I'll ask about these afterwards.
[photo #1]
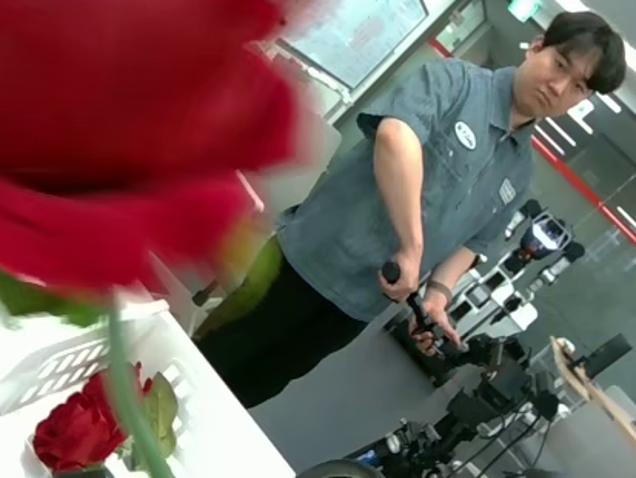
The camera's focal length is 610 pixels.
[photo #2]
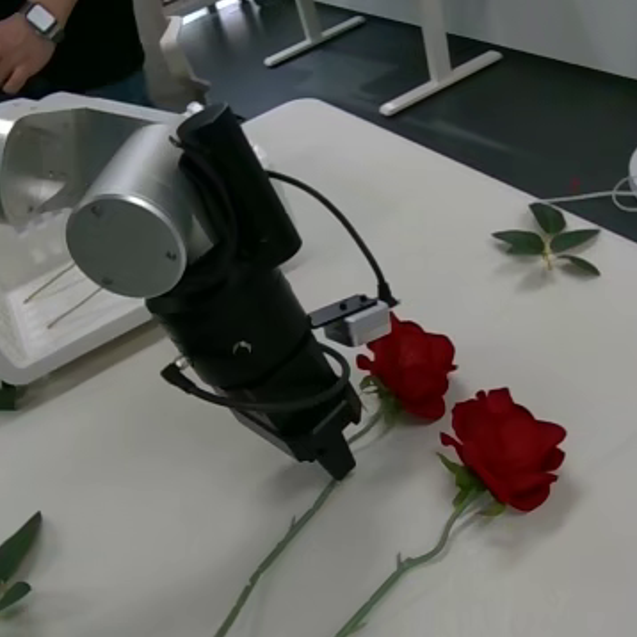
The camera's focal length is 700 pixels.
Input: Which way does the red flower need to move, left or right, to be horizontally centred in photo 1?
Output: Right.
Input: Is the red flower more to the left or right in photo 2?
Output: Right.
